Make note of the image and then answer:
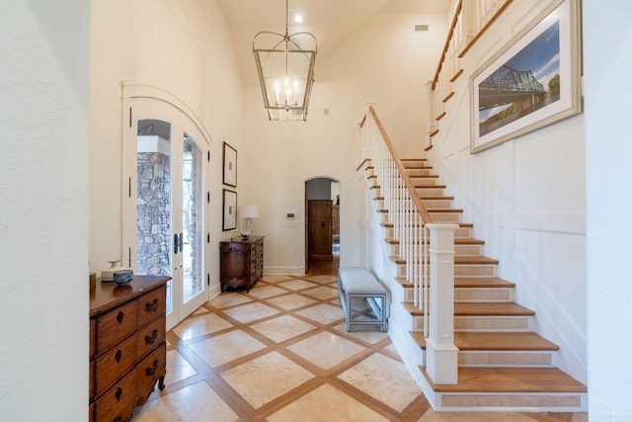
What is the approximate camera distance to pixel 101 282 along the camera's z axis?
195 centimetres

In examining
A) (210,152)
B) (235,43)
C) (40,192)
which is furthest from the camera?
(235,43)

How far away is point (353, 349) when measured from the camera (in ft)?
9.46

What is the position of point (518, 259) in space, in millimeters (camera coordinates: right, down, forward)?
(2054, 490, 2777)

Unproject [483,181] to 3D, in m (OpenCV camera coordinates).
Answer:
(2.06, -0.36, 3.38)

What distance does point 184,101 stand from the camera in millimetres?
3545

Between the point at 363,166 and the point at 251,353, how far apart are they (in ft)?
11.7

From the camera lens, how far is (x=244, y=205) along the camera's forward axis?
617cm

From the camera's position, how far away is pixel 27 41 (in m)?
0.52

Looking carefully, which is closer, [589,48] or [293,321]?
[589,48]

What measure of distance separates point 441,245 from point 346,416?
4.59 feet

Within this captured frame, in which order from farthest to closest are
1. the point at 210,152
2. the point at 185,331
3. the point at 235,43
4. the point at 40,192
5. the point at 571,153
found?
the point at 235,43 → the point at 210,152 → the point at 185,331 → the point at 571,153 → the point at 40,192

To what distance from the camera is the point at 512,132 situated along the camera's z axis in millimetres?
2814

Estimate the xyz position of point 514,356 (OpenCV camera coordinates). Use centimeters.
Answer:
(162, 118, 224)

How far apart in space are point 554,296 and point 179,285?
3.93 meters

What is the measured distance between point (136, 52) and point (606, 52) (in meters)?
3.37

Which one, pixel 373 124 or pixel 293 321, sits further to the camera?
pixel 373 124

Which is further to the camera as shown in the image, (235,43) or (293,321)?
(235,43)

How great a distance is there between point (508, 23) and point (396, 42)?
12.8ft

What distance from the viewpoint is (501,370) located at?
2.19 meters

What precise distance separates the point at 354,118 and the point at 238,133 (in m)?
2.64

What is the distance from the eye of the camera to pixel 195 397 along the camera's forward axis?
2.11 metres

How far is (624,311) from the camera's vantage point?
1.67 feet
